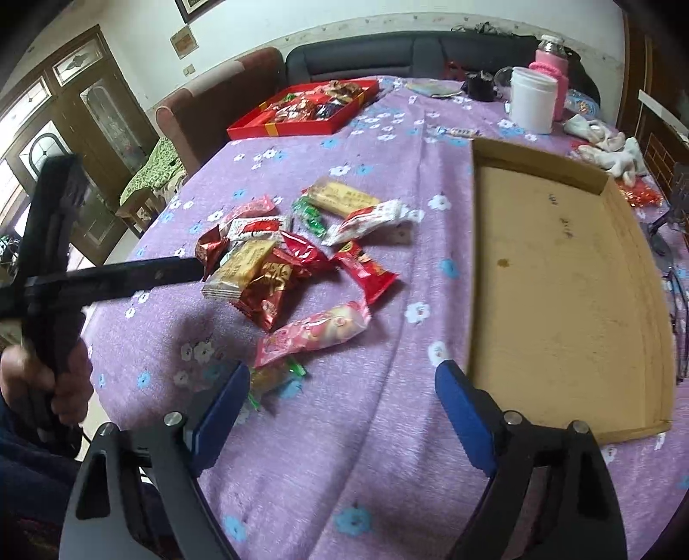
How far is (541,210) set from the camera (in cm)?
21.5

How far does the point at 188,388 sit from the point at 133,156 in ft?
11.625

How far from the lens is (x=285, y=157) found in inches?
14.97

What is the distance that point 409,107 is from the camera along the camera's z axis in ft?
1.335

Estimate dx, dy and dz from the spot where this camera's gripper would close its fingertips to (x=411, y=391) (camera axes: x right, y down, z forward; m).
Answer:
(0.045, 0.032, 0.035)

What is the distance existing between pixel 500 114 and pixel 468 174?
0.801 feet

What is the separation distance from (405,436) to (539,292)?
0.155 meters

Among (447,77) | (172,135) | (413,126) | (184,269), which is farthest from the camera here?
(172,135)

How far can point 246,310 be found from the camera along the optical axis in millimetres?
218

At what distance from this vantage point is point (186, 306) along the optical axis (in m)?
0.256

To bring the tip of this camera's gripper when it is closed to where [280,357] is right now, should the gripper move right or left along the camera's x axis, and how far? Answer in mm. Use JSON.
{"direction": "left", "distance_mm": 47}

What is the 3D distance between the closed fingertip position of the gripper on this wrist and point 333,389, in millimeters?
62

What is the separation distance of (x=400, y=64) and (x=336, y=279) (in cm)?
145.6

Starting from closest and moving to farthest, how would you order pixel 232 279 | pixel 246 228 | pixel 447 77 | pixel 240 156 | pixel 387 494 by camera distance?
pixel 387 494 < pixel 232 279 < pixel 246 228 < pixel 240 156 < pixel 447 77

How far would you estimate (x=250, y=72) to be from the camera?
113.4cm

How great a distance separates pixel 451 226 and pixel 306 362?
0.563 ft

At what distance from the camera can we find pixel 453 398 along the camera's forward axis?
0.309 ft

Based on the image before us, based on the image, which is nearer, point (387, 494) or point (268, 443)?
point (387, 494)

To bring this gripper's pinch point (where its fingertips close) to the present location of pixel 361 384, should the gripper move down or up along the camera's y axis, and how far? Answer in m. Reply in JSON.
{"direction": "down", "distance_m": 0.030}

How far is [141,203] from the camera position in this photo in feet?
4.851

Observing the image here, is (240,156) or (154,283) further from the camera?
(240,156)

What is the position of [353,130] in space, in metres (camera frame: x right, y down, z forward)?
(0.018, -0.264, 0.385)

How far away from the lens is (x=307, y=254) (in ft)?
0.754

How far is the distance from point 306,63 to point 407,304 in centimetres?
171.7

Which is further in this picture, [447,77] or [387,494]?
[447,77]

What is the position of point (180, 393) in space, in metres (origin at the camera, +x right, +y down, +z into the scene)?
(-0.151, 0.097, 0.199)

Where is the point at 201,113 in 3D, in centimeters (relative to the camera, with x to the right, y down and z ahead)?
(-74.6, -92.6, 102.3)
